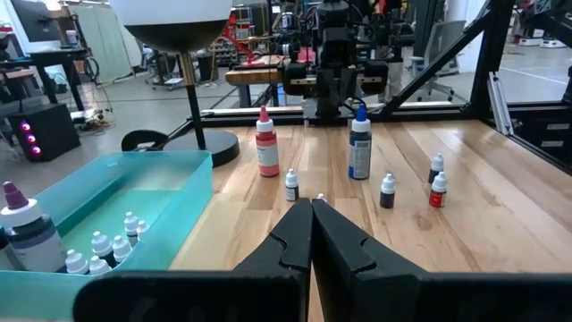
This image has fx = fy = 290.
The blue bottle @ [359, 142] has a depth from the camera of 17.6 inches.
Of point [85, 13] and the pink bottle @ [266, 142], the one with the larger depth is point [85, 13].
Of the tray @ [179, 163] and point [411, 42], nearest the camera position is the tray @ [179, 163].
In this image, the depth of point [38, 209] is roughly 11.2 inches.
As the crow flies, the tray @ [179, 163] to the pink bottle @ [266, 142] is 5.7 inches.
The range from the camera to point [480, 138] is 23.8 inches.
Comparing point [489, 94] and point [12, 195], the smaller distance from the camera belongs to point [12, 195].
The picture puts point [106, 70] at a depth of 177.3 inches.
